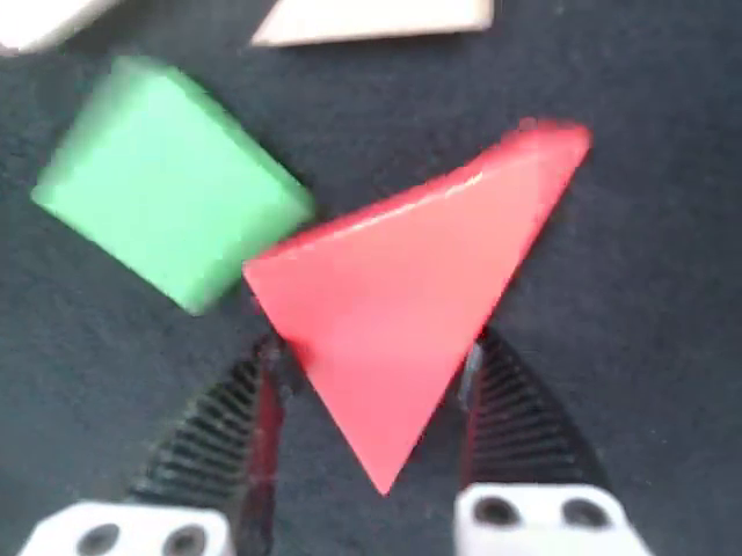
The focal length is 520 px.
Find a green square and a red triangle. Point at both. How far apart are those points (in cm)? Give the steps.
Green square: pixel (164, 221), depth: about 10.3 cm
Red triangle: pixel (405, 291), depth: about 10.8 cm
Difference in the image plane: about 4.9 cm
Depth difference = 10.8 - 10.3 = 0.5 cm
Total distance = sqrt(difference in the image plane^2 + depth difference^2) = sqrt(4.9^2 + 0.5^2) = 4.9 cm
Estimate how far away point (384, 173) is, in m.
0.103
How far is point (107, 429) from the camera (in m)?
0.144
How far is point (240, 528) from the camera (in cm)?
8.0
